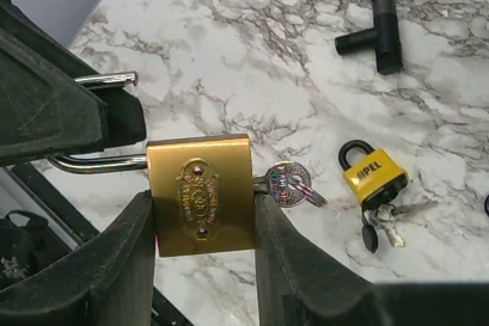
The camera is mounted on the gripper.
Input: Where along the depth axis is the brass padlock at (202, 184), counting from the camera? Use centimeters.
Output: 14.0
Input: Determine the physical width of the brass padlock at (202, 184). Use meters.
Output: 0.030
